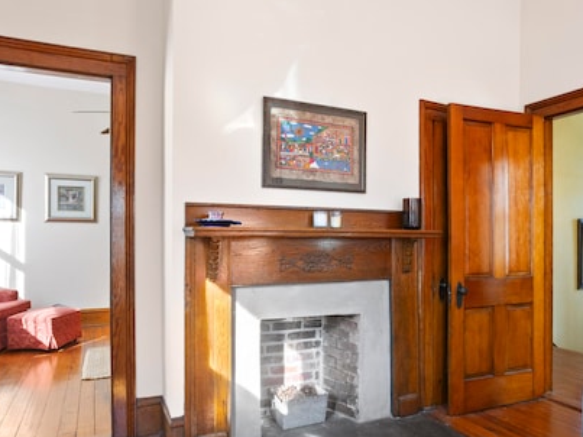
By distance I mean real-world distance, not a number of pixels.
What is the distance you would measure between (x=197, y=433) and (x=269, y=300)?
33.1 inches

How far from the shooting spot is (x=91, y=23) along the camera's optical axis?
9.23 ft

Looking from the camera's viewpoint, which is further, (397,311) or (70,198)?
(70,198)

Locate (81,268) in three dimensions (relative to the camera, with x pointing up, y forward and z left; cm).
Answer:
(-70, 618, 289)

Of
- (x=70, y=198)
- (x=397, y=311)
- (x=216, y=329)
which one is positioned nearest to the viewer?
(x=216, y=329)

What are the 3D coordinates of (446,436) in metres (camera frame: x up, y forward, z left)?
(-1.38, 2.67, -0.98)

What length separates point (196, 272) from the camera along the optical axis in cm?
248

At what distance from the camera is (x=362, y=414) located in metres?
2.83

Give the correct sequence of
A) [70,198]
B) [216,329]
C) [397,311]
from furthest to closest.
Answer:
[70,198]
[397,311]
[216,329]

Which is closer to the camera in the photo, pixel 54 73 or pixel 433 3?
pixel 54 73

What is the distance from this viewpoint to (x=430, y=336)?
10.4 feet

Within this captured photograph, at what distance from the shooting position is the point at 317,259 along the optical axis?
2780mm

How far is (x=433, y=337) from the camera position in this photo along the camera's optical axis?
321 cm

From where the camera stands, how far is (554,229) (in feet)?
15.7

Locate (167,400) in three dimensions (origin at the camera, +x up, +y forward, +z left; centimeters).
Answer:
(-111, 264, 75)

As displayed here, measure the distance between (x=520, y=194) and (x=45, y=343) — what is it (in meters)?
4.97

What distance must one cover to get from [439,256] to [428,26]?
1.73m

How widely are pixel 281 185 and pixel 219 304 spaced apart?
2.75 ft

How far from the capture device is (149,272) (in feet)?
9.32

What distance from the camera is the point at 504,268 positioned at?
328 centimetres

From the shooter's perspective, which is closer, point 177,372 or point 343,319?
point 177,372

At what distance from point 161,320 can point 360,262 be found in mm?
1356

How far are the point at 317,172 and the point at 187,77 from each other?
0.96 meters
